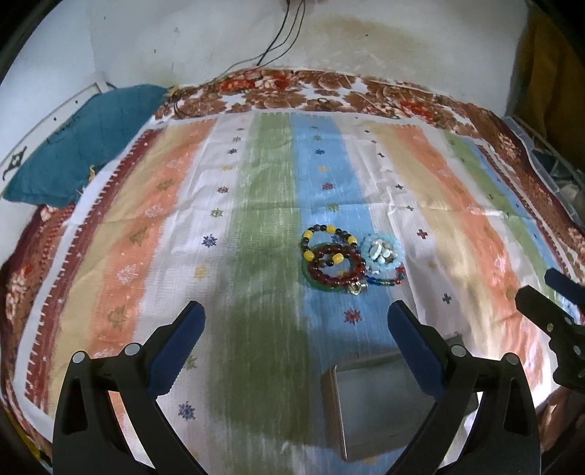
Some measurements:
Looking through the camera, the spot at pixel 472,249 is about 12 in away.
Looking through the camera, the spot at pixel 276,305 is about 10 in away.
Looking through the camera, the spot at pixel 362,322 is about 10 in away.
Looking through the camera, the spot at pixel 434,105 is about 27 in away.
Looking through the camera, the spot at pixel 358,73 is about 28 in away.
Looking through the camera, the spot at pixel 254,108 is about 24 in away.
